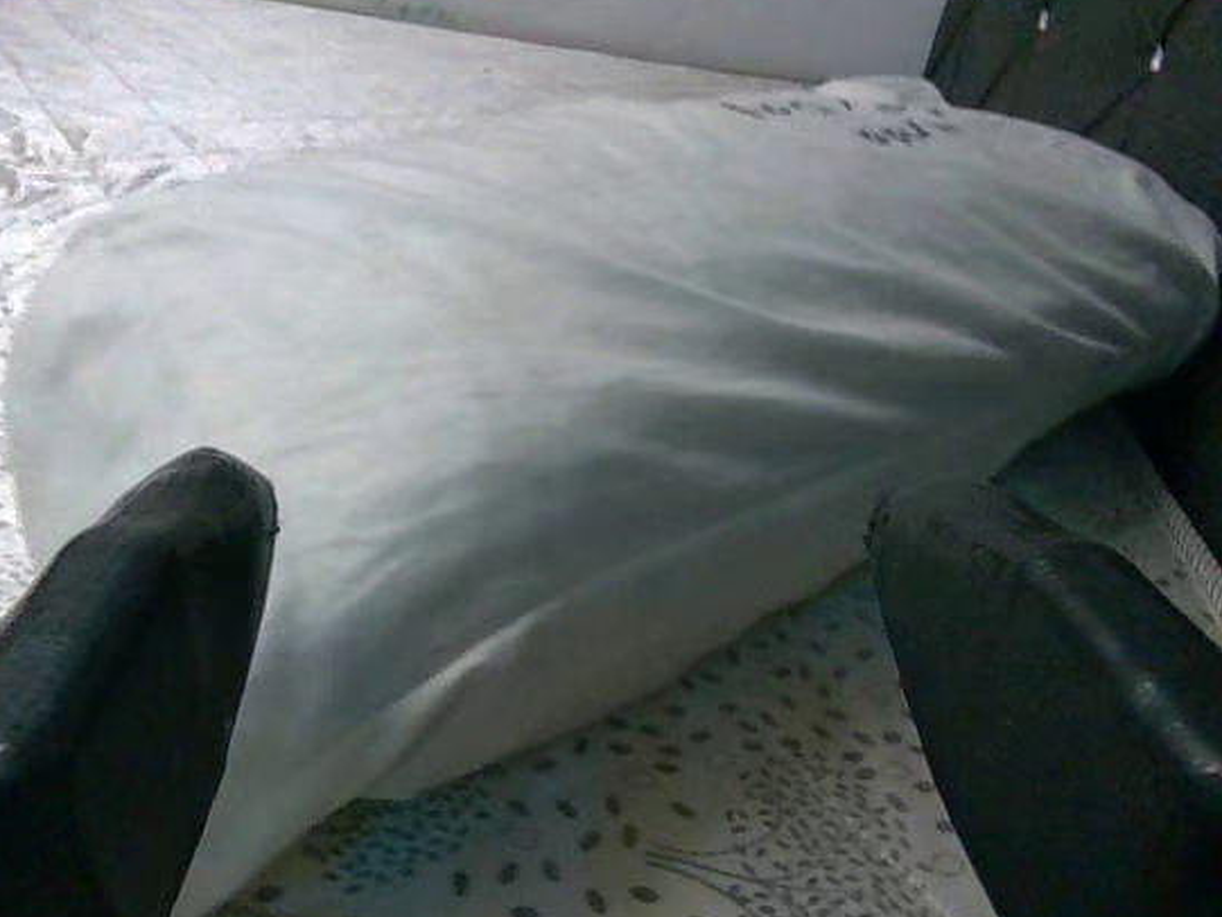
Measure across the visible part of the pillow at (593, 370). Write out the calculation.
True span ≈ 23.2 cm
Opposite edges: (473, 129), (727, 639)
Apparent span = √((727 - 473)² + (639 - 129)²) = 570 px
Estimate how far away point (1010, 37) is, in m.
0.912
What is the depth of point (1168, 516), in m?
0.480
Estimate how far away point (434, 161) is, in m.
0.363
